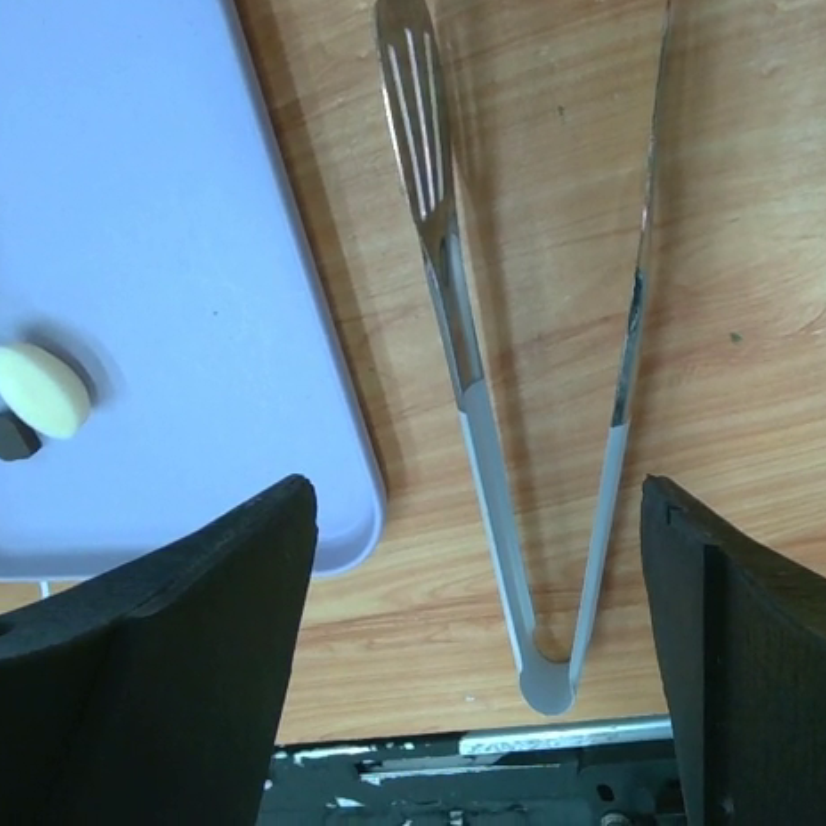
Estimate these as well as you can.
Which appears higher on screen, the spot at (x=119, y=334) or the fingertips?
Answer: The spot at (x=119, y=334) is higher in the 2D image.
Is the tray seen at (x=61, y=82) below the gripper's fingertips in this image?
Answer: No.
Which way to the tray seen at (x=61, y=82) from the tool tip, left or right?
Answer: From what I can see, left.
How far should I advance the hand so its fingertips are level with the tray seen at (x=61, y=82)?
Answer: That'd be 5.5 in.
